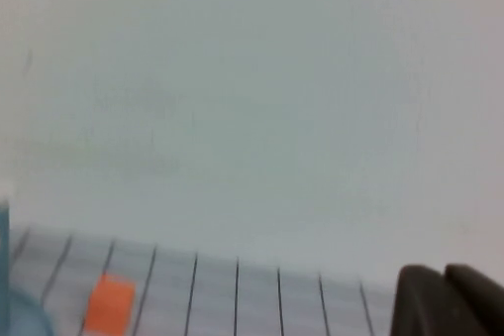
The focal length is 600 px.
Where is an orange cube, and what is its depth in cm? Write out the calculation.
Location: (109, 309)
Opposite edges: (102, 333), (118, 278)
Apparent span = sqrt((118 - 102)**2 + (333 - 278)**2) = 57 px
True span ~ 5.1 cm
Depth = focal length * true span / apparent span = 600 * 5.1 / 57 = 53.7 cm
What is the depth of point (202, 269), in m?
0.67
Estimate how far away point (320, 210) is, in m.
0.67
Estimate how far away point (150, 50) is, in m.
0.60
